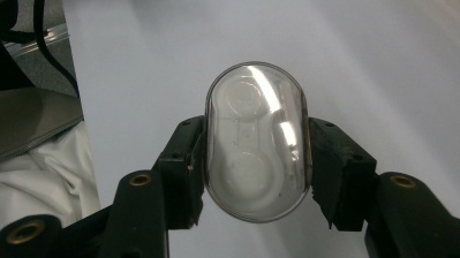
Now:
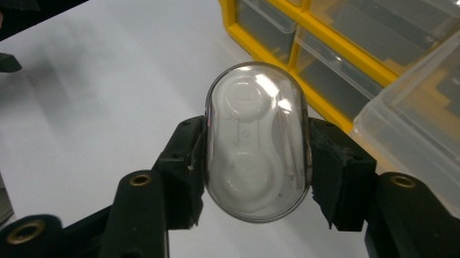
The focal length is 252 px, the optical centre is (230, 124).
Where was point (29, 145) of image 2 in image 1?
[110, 40]
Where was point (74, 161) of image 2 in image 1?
[163, 70]
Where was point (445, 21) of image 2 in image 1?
out of view
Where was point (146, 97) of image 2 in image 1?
[269, 6]
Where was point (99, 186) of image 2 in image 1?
[193, 108]
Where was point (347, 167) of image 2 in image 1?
on the gripper
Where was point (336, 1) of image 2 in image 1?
out of view
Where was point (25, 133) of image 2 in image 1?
[108, 24]
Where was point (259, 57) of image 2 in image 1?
out of view
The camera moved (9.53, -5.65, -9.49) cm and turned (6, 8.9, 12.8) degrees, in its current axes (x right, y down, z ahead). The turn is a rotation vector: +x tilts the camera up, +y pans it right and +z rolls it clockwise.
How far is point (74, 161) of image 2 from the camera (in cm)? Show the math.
Match in image 1: (163, 70)
Lens distortion: small
Without the rotation = (163, 70) rotated by (-6, -8.9, -12.8) degrees = (112, 116)
Parallax in y = 116 - 161 = -45 px
Pixels from centre = 116 - 124 = -8 px
Depth = (focal length × move down - pixels from centre × move ahead) / parallax = (252 × (-5.65) - (-8) × (-9.49)) / (-45) = (-1423.8 - 75.92) / (-45) = -1499.72 / (-45) = 33.3 cm
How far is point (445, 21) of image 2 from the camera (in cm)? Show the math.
Match in image 1: out of view, so can't triangulate
Depth by eye ≈ 15.8 cm
